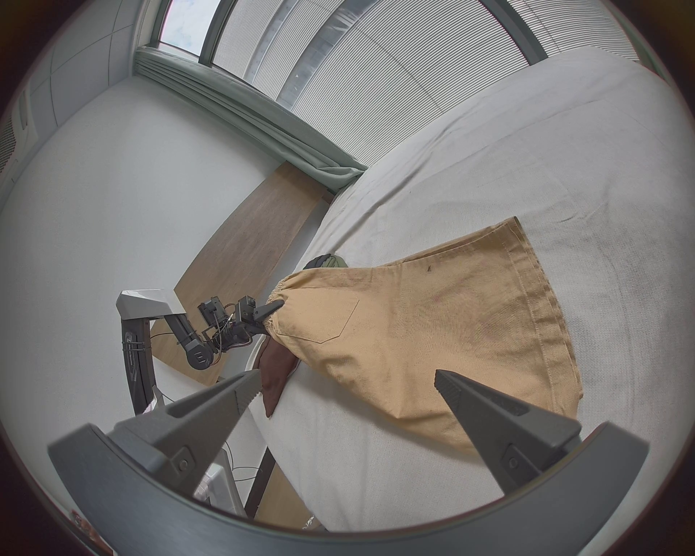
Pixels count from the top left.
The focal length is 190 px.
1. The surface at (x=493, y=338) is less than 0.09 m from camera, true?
No.
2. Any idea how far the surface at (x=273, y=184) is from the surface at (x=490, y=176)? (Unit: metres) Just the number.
1.224
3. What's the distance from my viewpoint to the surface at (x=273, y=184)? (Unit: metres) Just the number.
1.127
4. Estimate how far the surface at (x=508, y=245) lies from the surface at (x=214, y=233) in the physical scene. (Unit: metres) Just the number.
1.157
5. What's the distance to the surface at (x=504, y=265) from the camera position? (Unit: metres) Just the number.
0.178
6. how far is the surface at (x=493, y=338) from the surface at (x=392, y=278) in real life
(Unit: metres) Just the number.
0.188
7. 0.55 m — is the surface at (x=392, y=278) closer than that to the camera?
Yes.
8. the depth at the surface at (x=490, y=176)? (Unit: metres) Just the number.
0.273
